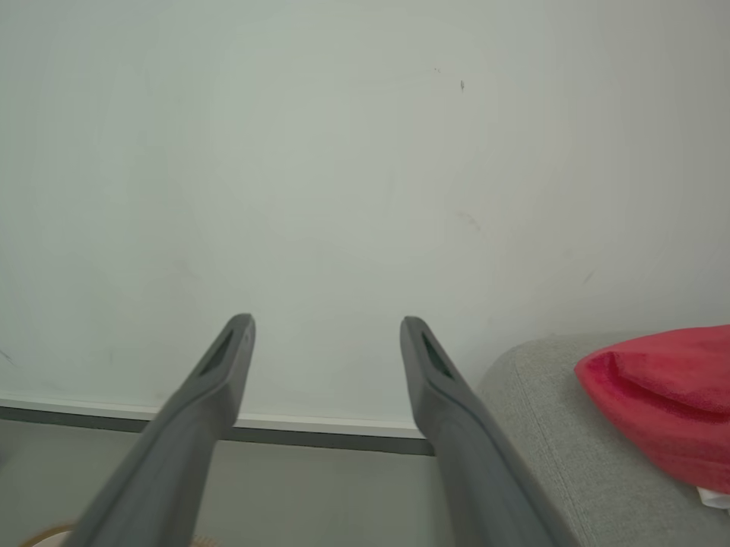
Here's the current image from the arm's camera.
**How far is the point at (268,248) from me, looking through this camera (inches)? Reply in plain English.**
The distance between the lens and the point at (268,248) is 21.6 inches.

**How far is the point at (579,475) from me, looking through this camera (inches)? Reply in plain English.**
The distance between the lens and the point at (579,475) is 10.4 inches.

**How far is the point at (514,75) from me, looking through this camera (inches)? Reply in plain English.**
The distance between the lens and the point at (514,75) is 17.5 inches.

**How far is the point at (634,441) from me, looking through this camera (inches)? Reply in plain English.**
The distance between the lens and the point at (634,441) is 10.0 inches.

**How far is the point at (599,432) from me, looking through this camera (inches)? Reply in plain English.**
The distance between the lens and the point at (599,432) is 11.2 inches.

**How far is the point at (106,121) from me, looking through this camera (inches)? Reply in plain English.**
The distance between the lens and the point at (106,121) is 19.6 inches.

